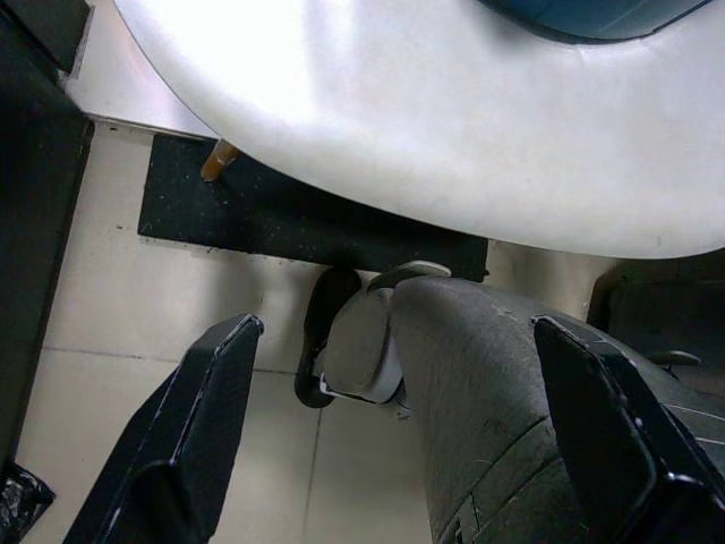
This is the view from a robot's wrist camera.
The real-world distance between pixel [409, 115] and pixel [576, 103] is approximately 92 millimeters.
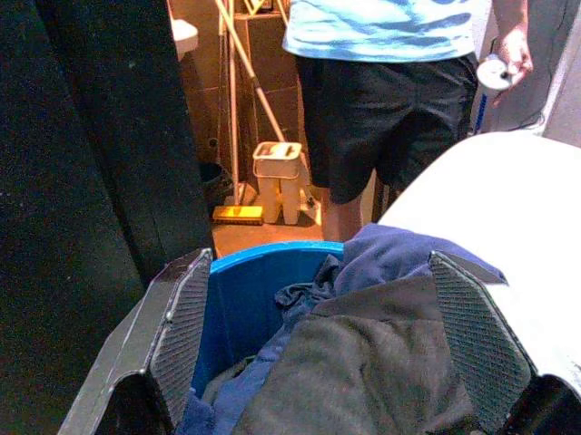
The real-world distance between pixel [317, 358] and pixel [293, 298] is approximately 91 millimeters.
